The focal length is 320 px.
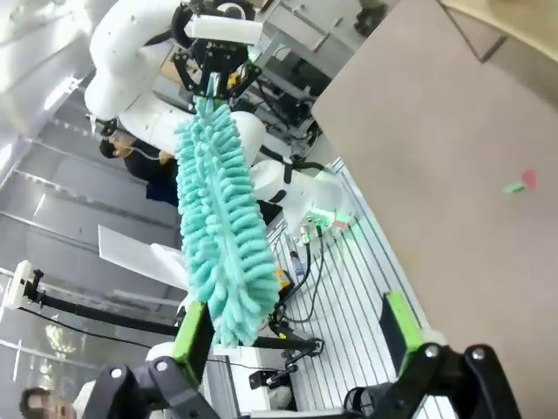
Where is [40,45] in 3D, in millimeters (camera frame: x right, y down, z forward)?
(-2320, -1652, 2054)

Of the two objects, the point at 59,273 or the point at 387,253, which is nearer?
the point at 387,253

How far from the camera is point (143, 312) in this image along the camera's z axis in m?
2.750

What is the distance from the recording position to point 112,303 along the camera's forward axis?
256.2 cm

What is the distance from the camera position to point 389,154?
2.006 feet

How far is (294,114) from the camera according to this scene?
2.409m

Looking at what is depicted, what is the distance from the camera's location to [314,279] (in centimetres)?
87.8

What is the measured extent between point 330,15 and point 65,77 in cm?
358.2

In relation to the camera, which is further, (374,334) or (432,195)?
(374,334)

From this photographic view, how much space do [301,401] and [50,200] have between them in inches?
123.13

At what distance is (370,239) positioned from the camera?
2.522 feet

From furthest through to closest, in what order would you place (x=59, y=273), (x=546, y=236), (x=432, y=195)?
(x=59, y=273), (x=432, y=195), (x=546, y=236)

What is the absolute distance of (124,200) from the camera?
3.326 metres

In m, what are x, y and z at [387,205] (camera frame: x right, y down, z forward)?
(0.207, -0.021, 0.578)

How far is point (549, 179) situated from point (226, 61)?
1.601ft

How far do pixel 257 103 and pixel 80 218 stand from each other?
2167mm

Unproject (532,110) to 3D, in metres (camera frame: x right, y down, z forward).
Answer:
(0.405, -0.170, 0.364)

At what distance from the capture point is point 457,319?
396mm

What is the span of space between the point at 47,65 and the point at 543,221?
4.075 metres

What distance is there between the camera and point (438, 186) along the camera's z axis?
0.493 m

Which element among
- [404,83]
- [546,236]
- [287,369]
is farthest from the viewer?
[287,369]

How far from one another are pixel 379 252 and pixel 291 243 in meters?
0.340

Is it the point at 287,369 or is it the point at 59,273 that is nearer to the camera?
the point at 287,369
